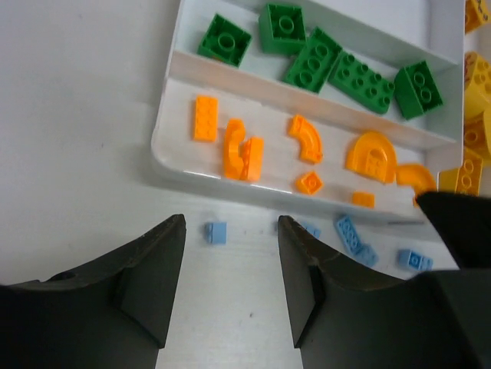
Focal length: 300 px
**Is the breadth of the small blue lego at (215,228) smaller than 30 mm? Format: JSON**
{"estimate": true}

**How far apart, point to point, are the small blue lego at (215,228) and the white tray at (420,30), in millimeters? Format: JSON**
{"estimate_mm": 310}

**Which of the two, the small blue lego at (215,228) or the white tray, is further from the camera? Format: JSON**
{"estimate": "white tray"}

